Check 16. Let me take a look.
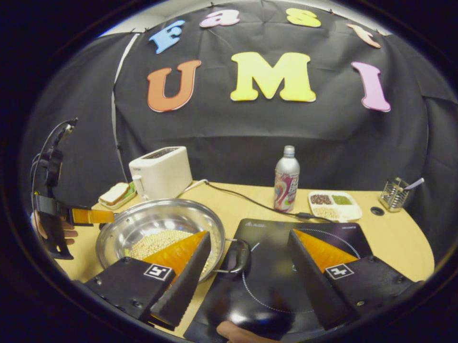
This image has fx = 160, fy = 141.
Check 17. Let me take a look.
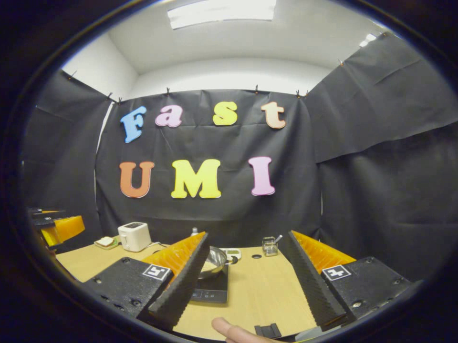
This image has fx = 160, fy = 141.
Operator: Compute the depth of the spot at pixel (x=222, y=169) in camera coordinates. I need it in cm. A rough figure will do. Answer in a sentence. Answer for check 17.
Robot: The distance between the lens and the spot at pixel (x=222, y=169) is 112 cm.
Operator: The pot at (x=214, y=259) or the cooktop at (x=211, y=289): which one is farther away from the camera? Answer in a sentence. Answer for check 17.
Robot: Depth comparison of the pot at (x=214, y=259) and the cooktop at (x=211, y=289): the farther is the pot.
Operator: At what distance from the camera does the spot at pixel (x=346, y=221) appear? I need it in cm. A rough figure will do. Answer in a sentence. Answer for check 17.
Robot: In camera coordinates, the spot at pixel (x=346, y=221) has a depth of 67 cm.
